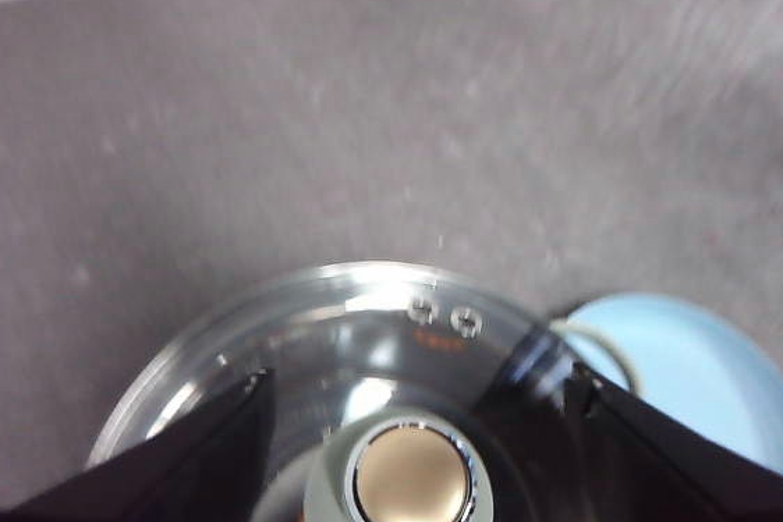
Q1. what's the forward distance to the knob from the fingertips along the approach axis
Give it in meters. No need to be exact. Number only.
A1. 0.06

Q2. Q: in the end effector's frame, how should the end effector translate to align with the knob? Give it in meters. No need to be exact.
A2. left: 0.00, then down: 0.07

